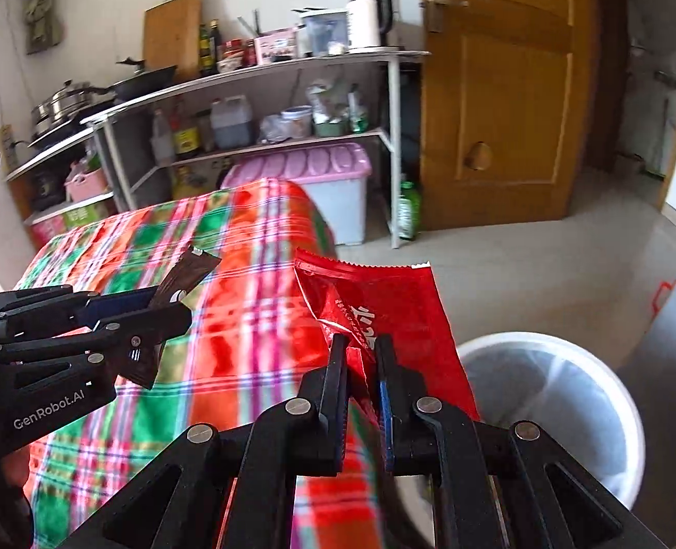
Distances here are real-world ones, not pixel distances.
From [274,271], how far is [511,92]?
3.798ft

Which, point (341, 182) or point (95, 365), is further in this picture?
point (341, 182)

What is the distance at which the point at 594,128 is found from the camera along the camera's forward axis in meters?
1.707

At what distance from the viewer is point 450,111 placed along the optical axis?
0.992 meters

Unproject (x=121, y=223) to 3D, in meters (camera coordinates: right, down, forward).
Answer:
(-0.399, -0.090, 0.477)

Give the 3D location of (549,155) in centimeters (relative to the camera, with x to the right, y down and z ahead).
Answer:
(91.1, -51.7, 108.3)

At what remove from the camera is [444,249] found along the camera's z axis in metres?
1.197

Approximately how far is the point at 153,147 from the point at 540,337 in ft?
4.796

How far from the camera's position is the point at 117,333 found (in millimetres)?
108

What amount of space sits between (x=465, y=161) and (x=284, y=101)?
0.812 meters

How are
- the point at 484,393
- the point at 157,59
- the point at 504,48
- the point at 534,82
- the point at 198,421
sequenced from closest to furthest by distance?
1. the point at 198,421
2. the point at 484,393
3. the point at 504,48
4. the point at 534,82
5. the point at 157,59

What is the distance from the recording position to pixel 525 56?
82.3cm

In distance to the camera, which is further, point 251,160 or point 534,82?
point 251,160

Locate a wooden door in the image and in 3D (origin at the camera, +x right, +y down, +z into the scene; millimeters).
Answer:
(505, 73), at (610, -746, 877)

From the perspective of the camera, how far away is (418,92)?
1.018 m

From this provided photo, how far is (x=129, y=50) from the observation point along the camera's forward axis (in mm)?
963

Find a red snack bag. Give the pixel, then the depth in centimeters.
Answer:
(391, 310), 14.4 centimeters

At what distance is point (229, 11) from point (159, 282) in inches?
51.35

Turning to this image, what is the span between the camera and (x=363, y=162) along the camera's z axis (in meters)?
1.104

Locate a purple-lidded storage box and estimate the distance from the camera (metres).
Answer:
[308, 166], 1.135 metres

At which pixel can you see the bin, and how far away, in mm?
[567,383], 266 mm

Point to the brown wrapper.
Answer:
(187, 272)
